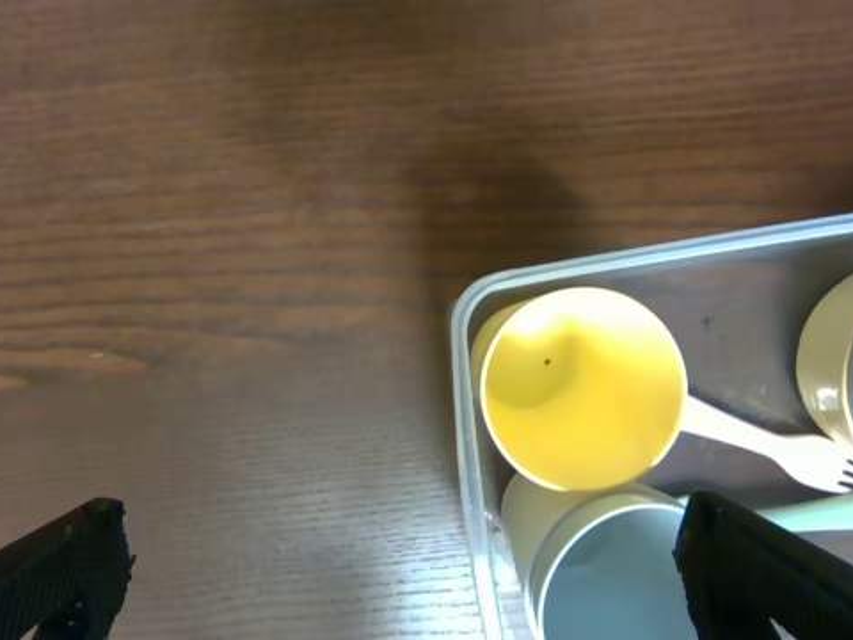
**Question:** distance from camera to the white fork? Give it in centimeters. A rough figure will do.
**Answer:** Maybe 30 cm.

**Question:** The yellow cup sideways from the fingers: how far? Give it in centimeters. A rough figure will do.
**Answer:** About 9 cm to the right, I think.

**Question:** my fingertips and the container at pixel (733, 285), less than 69 cm apart? True or false?
**Answer:** true

**Question:** Compared with the jaws, is the white fork on the left or the right?
**Answer:** My answer: right.

